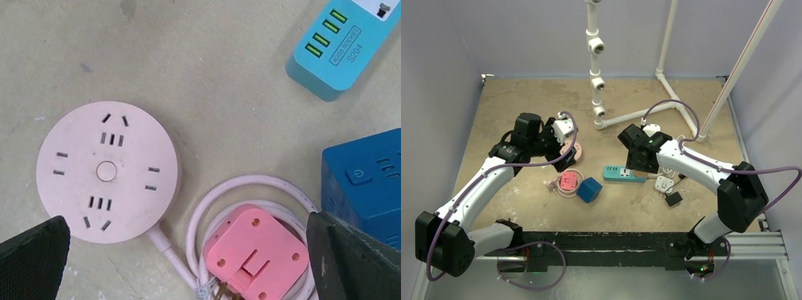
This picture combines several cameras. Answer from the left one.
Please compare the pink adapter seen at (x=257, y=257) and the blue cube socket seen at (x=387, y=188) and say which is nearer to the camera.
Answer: the blue cube socket
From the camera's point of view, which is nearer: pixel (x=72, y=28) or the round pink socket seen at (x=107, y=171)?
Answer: Closer: the round pink socket seen at (x=107, y=171)
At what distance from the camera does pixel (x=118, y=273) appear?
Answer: Roughly 298 millimetres.
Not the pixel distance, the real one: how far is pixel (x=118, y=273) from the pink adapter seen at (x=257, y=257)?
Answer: Somewhere around 106 millimetres.
